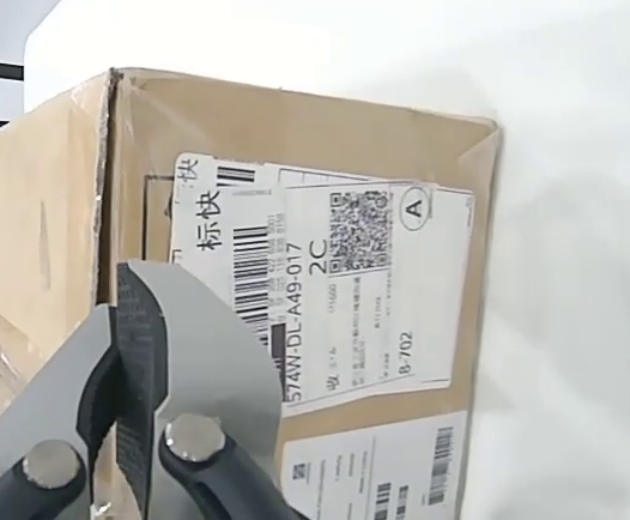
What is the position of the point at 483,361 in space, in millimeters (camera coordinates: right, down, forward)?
(65, 43, 260)

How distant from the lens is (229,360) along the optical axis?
0.095 meters

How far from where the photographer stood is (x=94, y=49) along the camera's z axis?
1.838ft

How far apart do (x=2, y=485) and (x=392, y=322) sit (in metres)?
0.157

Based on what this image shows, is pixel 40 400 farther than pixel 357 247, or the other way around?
pixel 357 247

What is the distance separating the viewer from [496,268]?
25.6cm

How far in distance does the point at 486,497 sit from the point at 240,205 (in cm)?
17.1

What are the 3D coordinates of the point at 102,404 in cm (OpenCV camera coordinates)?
(-3.6, 2.6, 9.6)

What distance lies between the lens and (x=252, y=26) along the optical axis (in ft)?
1.212

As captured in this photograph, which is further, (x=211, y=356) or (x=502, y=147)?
(x=502, y=147)

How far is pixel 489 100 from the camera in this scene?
257 mm

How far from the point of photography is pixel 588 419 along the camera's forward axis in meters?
0.233

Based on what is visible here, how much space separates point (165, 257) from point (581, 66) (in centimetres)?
16.3

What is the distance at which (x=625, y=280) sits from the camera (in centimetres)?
22.3

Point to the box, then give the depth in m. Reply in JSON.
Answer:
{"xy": [322, 314], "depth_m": 0.191}

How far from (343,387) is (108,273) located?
0.089 m

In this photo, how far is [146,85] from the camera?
0.487 ft

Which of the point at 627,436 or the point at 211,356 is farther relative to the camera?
the point at 627,436
